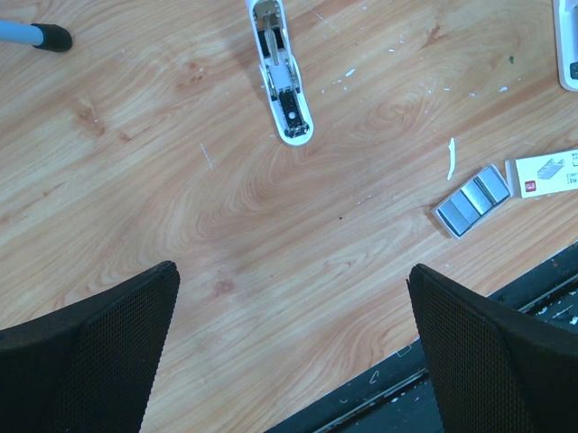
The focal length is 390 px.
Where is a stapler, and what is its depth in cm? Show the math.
Pixel: (280, 71)
Opposite edges: (262, 75), (297, 67)
Span in the image = sqrt((297 - 262)^2 + (75 - 67)^2) = 36 px
Physical span ≈ 2.7 cm
Distance = focal length * physical span / span in the image = 390 * 2.7 / 36 = 29.2 cm
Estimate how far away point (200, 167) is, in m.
0.31
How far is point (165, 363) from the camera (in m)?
0.31
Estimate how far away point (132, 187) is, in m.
0.31
